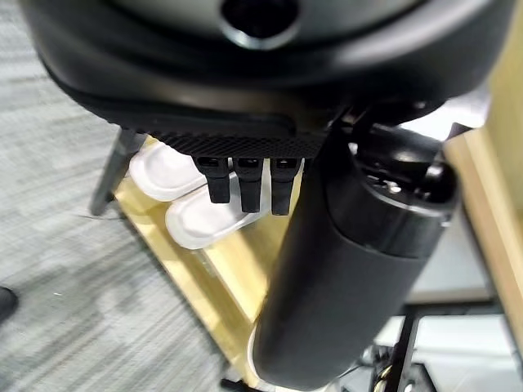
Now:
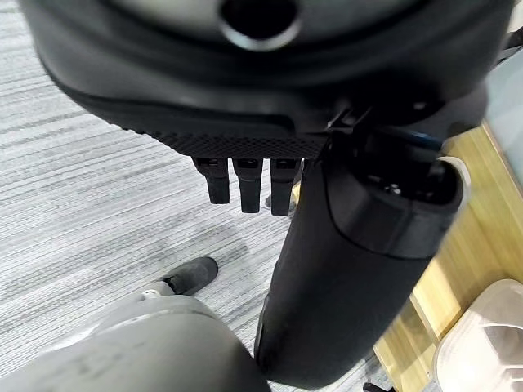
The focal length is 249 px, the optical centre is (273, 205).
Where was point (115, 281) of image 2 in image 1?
out of view
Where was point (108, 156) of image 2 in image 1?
out of view
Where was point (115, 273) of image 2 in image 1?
out of view
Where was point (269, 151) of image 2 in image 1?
on the gripper
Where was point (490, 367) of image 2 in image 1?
hidden
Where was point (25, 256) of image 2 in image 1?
out of view
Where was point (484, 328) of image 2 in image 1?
hidden
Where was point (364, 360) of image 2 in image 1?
[218, 357]
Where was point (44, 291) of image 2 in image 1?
out of view
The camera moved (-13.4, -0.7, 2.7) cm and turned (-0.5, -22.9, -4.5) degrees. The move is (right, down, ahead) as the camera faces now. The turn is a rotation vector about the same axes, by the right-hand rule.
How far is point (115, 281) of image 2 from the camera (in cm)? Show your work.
In image 1: out of view, so can't triangulate
Depth by eye ≈ 50.1 cm
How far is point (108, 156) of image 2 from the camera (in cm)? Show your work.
In image 1: out of view, so can't triangulate
Depth by eye ≈ 53.2 cm
